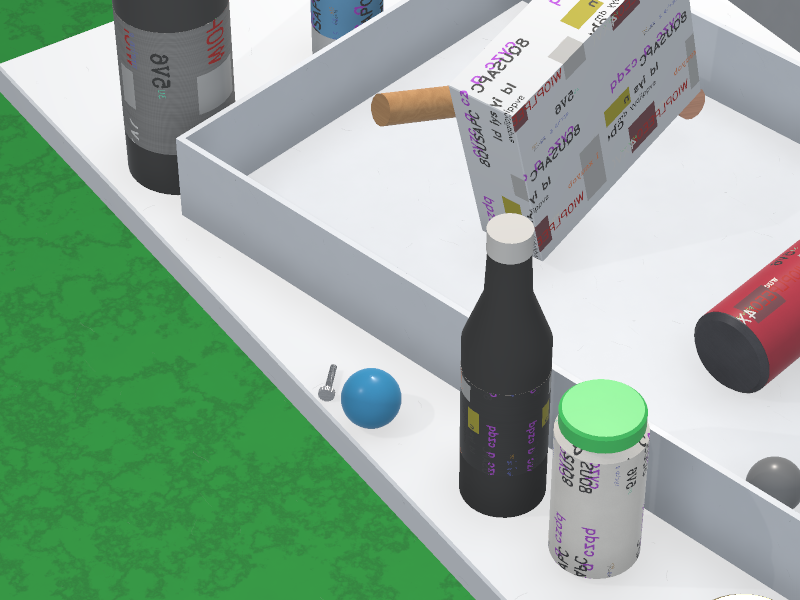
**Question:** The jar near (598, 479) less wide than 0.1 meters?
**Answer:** yes

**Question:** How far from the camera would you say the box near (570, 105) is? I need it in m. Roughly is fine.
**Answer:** roughly 1.8 meters

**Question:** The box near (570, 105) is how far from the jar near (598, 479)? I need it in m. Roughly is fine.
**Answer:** roughly 0.3 meters

